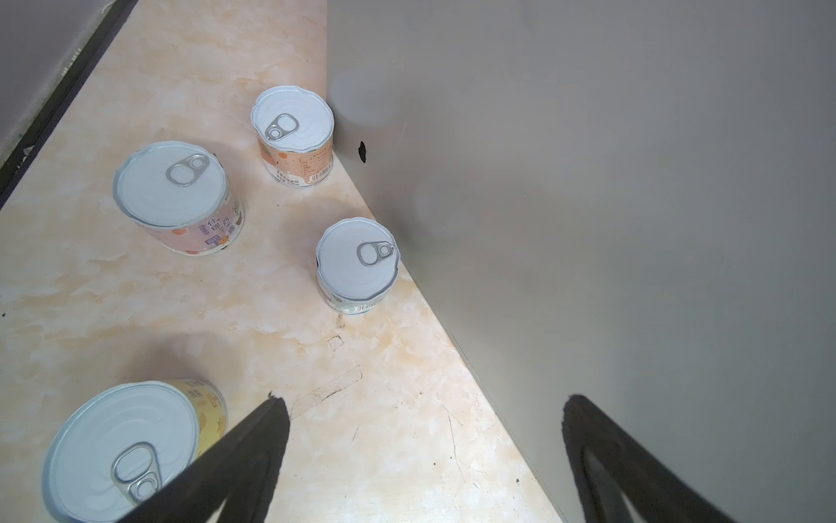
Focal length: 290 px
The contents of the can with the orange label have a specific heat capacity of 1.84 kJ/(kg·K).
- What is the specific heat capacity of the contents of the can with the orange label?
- 1.84 kJ/(kg·K).
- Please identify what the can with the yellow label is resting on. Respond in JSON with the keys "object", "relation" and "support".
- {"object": "can with the yellow label", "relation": "on", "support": "beige marbled surface"}
- Tell me whether the jaws would still fall short of the peach can near 292,120 once pushed 20 cm along their axis. Write 1 for yes and 0 for no.
- 1
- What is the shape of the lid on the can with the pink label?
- Round and flat.
- Teleop here — fingers closer to the pink can near 174,185 or the yellow can near 122,448?
- For the pink can near 174,185 versus the yellow can near 122,448, the item nearer the tool tip is the yellow can.
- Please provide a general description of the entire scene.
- Several cans with pull-tab lids stand on a beige marbled surface, which is bordered on the right by a plain grey panel. Two dark gripper fingers extend into view from the bottom edge. Some small dark marks and scratches are visible on the surface.
